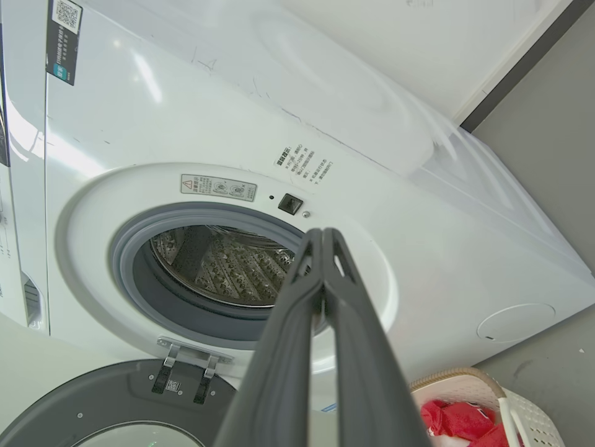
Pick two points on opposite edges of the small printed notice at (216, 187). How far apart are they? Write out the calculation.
True span ≈ 8.2 cm
Edges: (181, 183), (255, 192)
Span in the image = √((255 − 181)² + (192 − 183)²) = 75 px
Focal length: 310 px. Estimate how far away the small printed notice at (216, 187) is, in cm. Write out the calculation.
Distance from the camera = focal length × true span / span in the image = 310 × 8.2 / 75 = 33.9 cm
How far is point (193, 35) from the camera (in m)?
0.271
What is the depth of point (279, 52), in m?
0.379
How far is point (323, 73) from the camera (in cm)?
42.1
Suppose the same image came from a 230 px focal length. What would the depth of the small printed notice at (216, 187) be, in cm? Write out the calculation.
Distance from the camera = focal length × true span / span in the image = 230 × 8.2 / 75 = 25.1 cm
